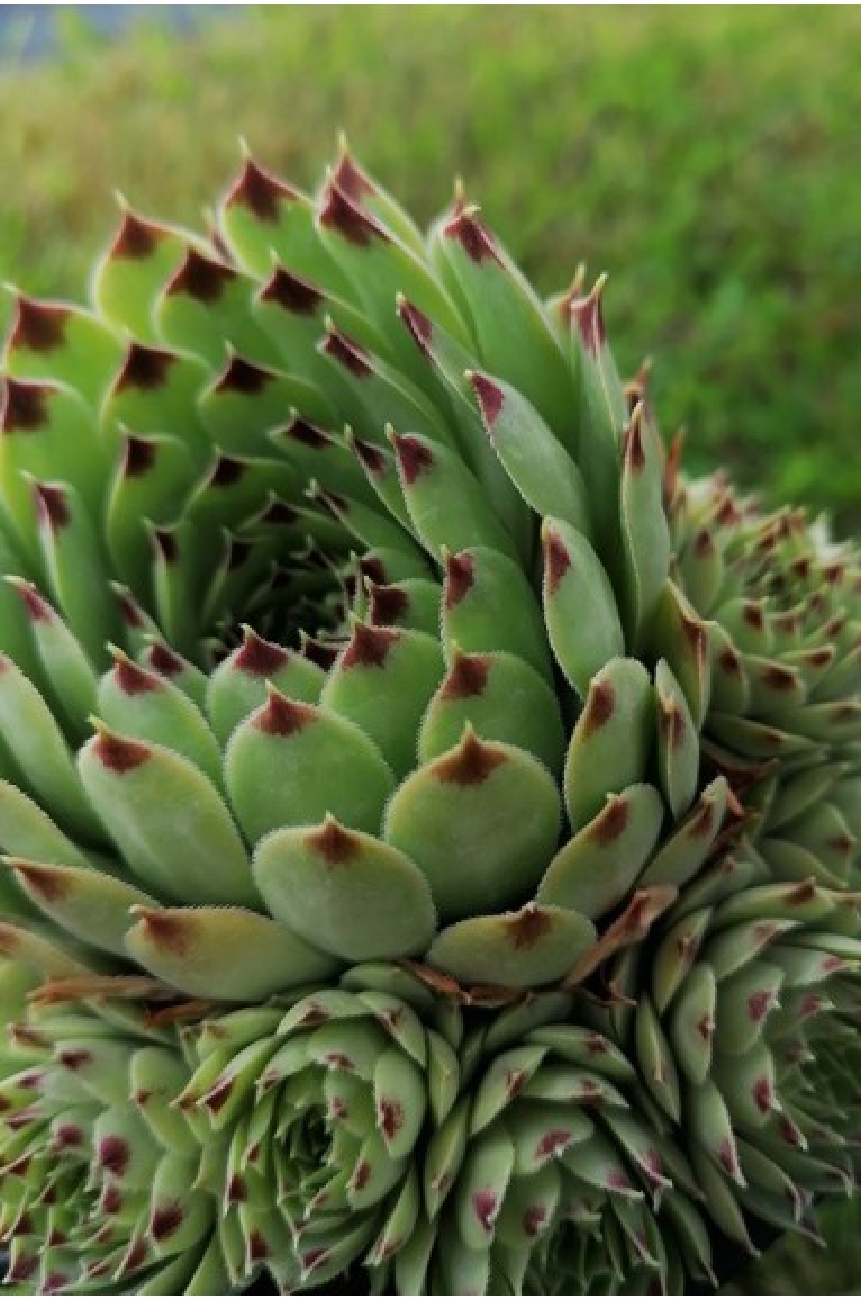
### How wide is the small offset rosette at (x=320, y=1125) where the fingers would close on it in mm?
37 millimeters.

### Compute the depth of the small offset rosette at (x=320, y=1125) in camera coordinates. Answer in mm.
280 millimeters.

